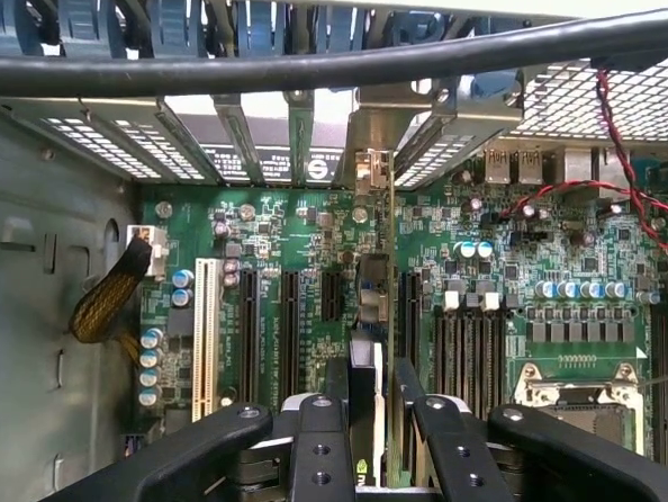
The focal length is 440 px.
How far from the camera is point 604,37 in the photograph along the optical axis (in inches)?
3.42

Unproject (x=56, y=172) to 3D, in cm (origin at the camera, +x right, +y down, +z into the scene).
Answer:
(-9.9, -2.8, 15.7)

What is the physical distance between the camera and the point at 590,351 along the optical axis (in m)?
0.239

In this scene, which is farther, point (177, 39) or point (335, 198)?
point (335, 198)

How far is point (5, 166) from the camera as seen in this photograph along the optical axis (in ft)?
0.422

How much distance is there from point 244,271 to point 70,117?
0.109 meters

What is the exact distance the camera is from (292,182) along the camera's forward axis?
226 millimetres

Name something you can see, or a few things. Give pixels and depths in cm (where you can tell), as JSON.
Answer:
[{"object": "bare silver processor socket", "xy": [572, 393], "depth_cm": 23.6}, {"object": "gpu", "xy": [369, 303]}, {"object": "green motherboard", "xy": [280, 241], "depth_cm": 23.0}]

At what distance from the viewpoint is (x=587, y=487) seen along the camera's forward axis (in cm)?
8.4

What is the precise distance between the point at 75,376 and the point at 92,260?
0.158 feet

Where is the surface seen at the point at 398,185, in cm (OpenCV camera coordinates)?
(3.2, -3.2, 21.9)

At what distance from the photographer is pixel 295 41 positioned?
0.117 meters

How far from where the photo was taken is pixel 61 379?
163mm

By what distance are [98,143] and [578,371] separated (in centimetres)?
25.3

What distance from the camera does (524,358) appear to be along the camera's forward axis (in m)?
0.235

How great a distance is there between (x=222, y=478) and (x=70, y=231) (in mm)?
122

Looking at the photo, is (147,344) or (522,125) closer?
(522,125)

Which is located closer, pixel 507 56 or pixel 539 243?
pixel 507 56
